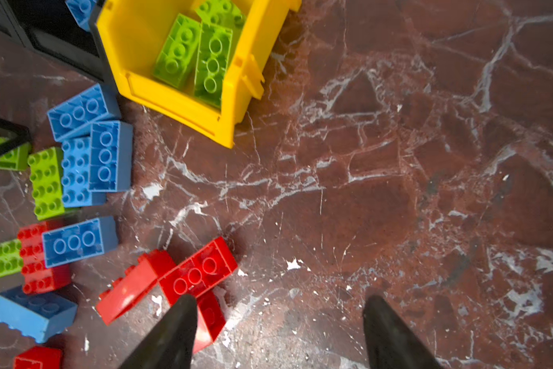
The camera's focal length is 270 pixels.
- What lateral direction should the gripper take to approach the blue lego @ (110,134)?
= left
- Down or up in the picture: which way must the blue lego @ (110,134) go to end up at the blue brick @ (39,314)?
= down
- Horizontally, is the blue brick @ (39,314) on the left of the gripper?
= yep
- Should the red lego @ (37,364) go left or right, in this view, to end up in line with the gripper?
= right
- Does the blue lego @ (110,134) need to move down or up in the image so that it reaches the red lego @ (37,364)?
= down
